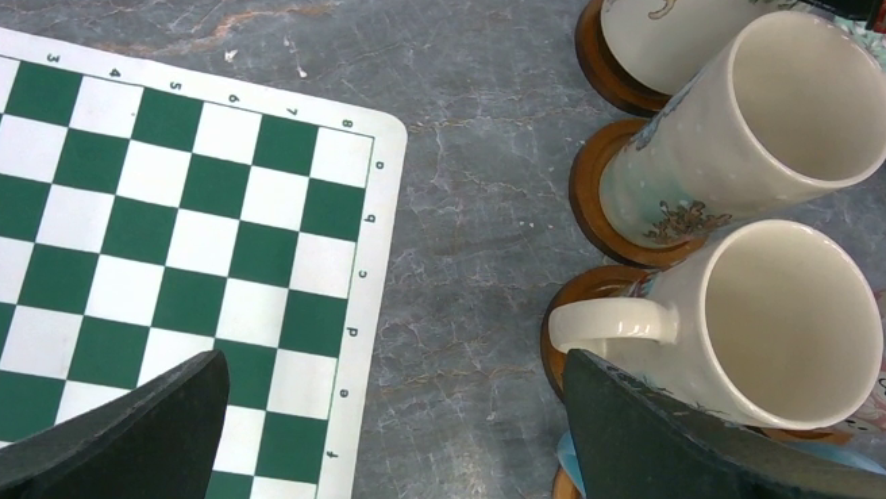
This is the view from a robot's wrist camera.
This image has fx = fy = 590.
How far forward is the brown wooden coaster at (566, 494), measured from the fingertips along where the gripper points in cm? Answer in a sentence. The remaining forward travel before the fingers are even with the brown wooden coaster at (566, 494) is 5 cm.
10 cm forward along the gripper axis — would that still leave it short of the cup at (800, 138)? Yes.
Is the cup at (800, 138) leftward or rightward of the gripper? Answer in a sentence. Compared with the jaws, the cup at (800, 138) is off to the right.
Looking at the image, is the brown wooden coaster at (566, 494) situated on the gripper's left or right? Answer in a sentence. To grasp the brown wooden coaster at (566, 494), the jaws have to slide right.
